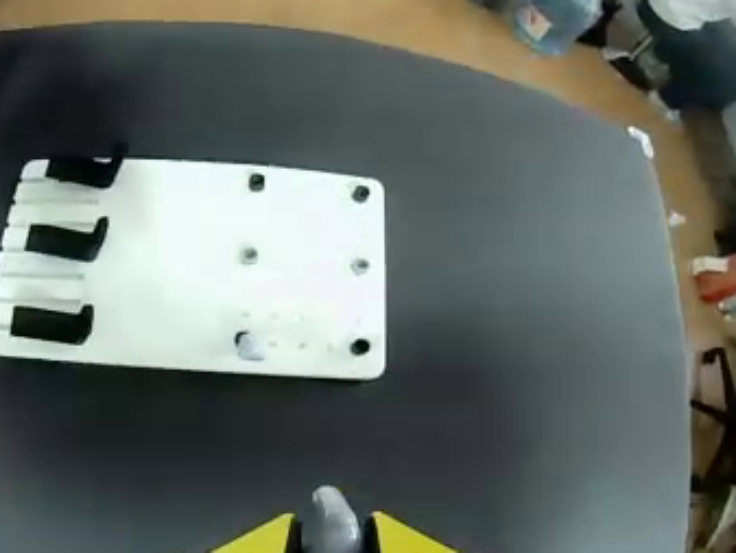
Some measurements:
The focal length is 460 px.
[request] Check: the spot at [158, 134] nearer than 200 millimetres to camera?
[reply] No.
[request] Could you estimate how far the spot at [625, 90] is from the camera?
[reply] 1937 millimetres.
[request] hey which is further back, the spot at [488, 189] or the spot at [236, 241]
[reply] The spot at [488, 189].
[request] Is the spot at [579, 204] further back in the scene than the spot at [81, 75]?
[reply] Yes.
[request] i need the depth for the spot at [643, 60]
[reply] 1906 millimetres.
